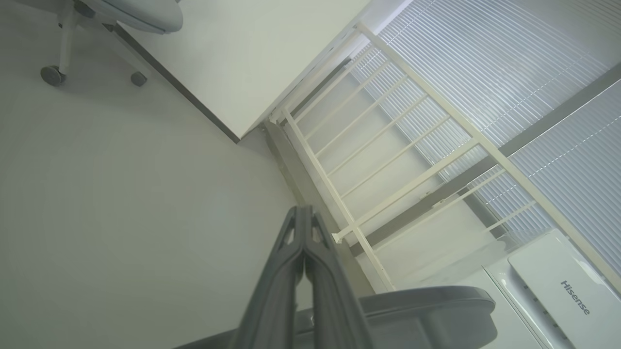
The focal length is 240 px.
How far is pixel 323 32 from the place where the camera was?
42.19 inches

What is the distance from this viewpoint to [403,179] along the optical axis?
3.613ft
